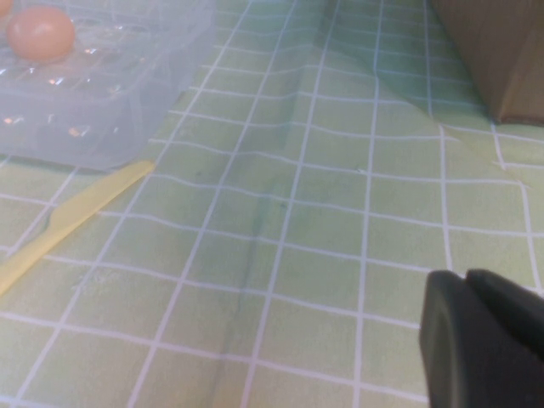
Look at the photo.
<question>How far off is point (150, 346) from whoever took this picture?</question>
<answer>9.5 inches</answer>
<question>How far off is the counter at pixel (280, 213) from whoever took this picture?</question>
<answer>12.3 inches</answer>
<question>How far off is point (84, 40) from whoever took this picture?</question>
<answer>18.2 inches</answer>
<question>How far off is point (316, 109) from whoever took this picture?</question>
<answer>15.7 inches</answer>
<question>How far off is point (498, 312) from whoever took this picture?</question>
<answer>3.5 inches</answer>
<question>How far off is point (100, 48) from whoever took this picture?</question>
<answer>17.8 inches</answer>
